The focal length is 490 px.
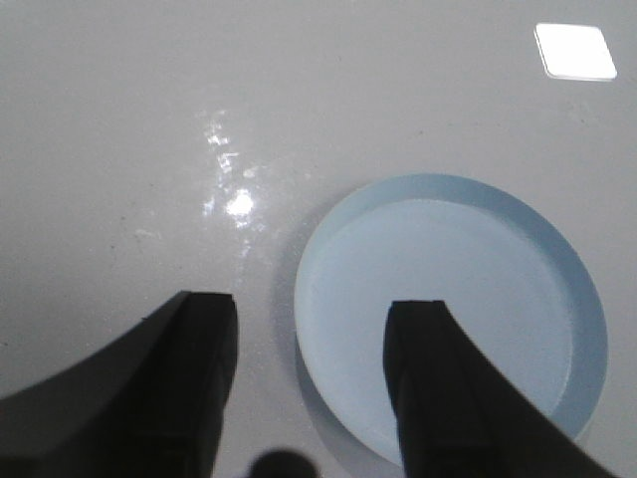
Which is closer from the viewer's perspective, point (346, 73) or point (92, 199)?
point (92, 199)

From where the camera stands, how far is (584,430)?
28.2 cm

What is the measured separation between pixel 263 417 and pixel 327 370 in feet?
0.142

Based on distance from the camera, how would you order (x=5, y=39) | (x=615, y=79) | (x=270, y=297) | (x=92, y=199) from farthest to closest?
(x=615, y=79), (x=5, y=39), (x=92, y=199), (x=270, y=297)

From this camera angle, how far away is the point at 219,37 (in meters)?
0.406

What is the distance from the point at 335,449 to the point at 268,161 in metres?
0.192

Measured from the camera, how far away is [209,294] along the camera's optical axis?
111 mm

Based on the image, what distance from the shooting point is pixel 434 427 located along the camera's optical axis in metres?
0.075

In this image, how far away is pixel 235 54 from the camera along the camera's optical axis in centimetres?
39.8

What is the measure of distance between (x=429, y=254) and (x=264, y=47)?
0.716ft

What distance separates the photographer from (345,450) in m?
0.266

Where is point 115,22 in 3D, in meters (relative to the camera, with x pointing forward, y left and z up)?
(0.405, 0.167, 0.160)

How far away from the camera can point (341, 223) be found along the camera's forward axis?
0.323m

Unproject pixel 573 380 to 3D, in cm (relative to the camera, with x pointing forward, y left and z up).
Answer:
(28.9, -14.9, -9.6)

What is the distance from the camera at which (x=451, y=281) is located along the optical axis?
0.318 metres

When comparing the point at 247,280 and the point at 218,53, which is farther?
the point at 218,53

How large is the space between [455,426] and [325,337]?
221mm

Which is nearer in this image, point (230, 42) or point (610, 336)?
point (610, 336)

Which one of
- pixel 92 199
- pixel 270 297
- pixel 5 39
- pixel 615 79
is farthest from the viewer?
pixel 615 79

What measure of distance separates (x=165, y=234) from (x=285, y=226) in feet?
0.254

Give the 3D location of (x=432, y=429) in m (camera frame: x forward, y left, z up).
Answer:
(0.075, -0.017, -0.032)

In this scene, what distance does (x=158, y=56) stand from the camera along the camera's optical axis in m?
0.391

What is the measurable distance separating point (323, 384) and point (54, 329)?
15.9 cm
